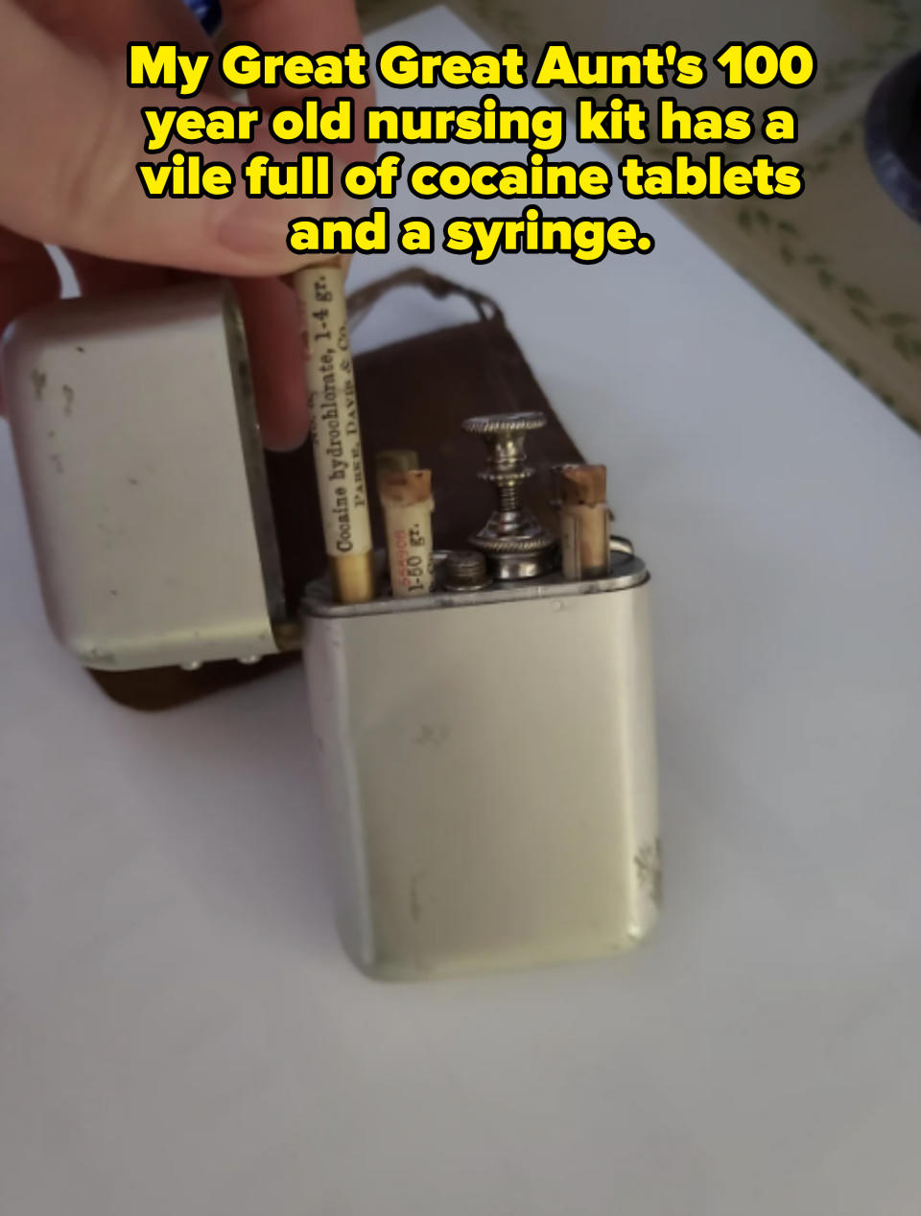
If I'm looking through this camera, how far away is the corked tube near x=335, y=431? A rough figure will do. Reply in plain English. Close to 9 inches.
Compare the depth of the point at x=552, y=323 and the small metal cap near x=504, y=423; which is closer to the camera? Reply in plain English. Closer: the small metal cap near x=504, y=423
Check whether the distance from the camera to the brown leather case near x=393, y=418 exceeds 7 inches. yes
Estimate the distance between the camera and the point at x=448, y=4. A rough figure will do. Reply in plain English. Approximately 13 inches.
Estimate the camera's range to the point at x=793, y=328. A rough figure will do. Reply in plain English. It's about 12 inches away.
